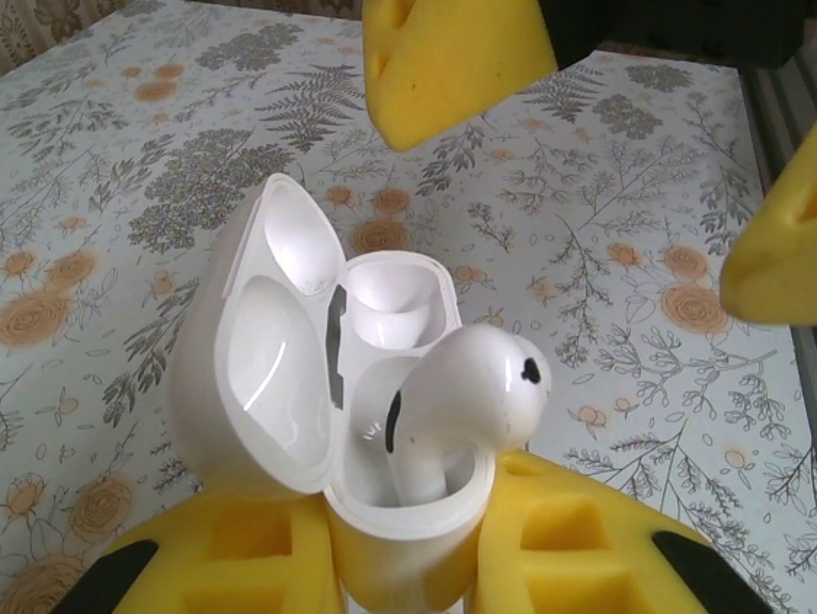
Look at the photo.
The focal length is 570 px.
Operator: Relative position in the image: is the white earbud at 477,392 right or left of the charging case at 298,344?
Robot: right
Operator: Looking at the gripper camera image, is the white earbud wider than 3 cm?
Robot: no
